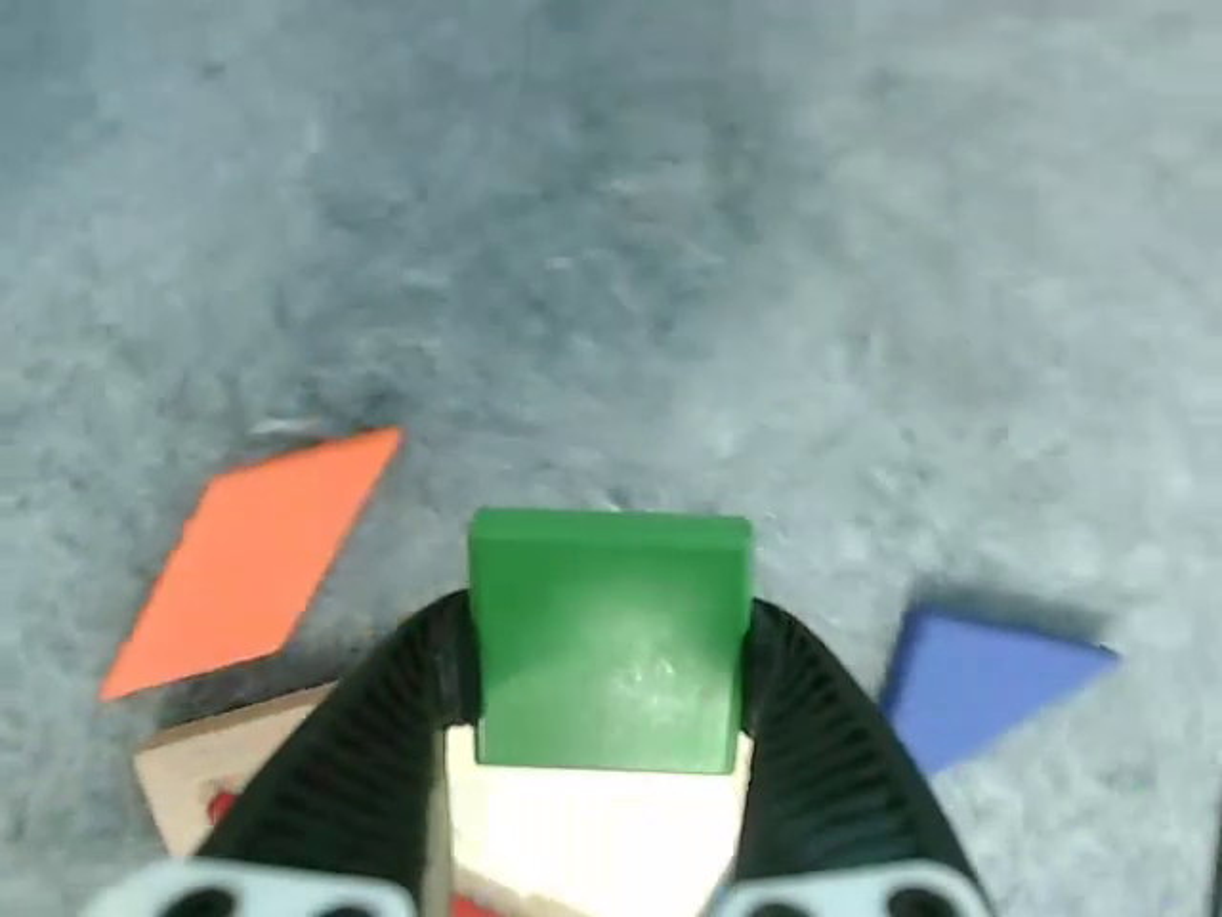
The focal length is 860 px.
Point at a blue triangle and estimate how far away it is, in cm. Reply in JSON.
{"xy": [982, 677], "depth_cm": 18.2}
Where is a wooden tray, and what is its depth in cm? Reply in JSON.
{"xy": [188, 780], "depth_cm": 16.7}
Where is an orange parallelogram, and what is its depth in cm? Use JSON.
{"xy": [251, 558], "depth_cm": 16.0}
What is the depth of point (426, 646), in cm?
10.9
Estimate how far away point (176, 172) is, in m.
0.155
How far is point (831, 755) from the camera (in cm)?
9.2
